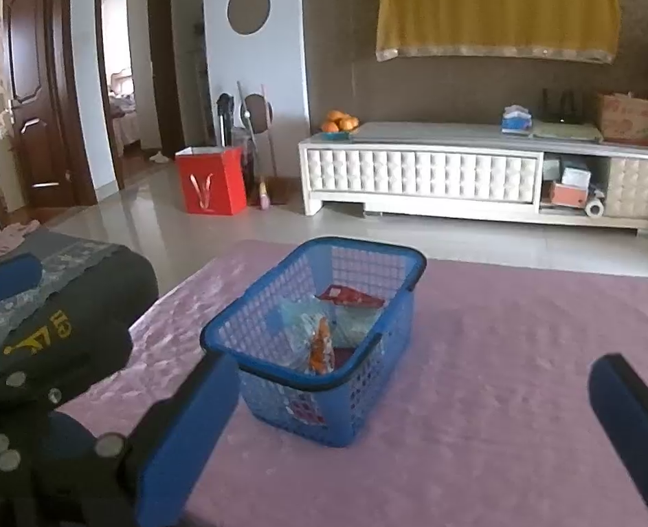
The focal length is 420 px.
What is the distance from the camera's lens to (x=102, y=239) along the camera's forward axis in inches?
87.51

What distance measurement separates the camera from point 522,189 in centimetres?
165.3

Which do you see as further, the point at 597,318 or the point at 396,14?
the point at 396,14

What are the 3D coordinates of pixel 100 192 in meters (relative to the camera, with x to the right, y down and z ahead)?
(-1.718, -0.484, 2.833)

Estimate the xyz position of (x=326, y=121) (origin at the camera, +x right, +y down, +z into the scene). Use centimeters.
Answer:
(-0.2, -68.6, 197.0)

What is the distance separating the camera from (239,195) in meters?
2.26

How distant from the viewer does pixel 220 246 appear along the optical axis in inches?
77.15

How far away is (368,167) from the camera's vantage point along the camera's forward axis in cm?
188.9

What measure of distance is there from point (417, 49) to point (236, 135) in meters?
1.13

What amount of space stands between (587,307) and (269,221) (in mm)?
1748

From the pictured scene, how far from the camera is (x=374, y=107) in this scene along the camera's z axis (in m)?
2.09

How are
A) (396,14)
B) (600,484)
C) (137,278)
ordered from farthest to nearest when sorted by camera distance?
(396,14) > (137,278) > (600,484)

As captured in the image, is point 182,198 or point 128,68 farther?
point 128,68

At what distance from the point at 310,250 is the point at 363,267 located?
0.250ft

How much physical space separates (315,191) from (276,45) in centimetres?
86.1

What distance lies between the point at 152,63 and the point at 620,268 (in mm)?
3778

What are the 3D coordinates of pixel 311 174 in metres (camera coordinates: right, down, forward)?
(-0.067, -0.431, 2.027)

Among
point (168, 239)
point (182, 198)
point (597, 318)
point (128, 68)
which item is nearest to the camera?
point (597, 318)

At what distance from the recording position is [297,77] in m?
2.14

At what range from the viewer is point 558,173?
1.59 metres

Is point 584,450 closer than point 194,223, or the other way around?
point 584,450

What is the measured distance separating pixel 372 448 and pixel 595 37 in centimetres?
193.9

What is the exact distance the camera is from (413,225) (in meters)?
1.90
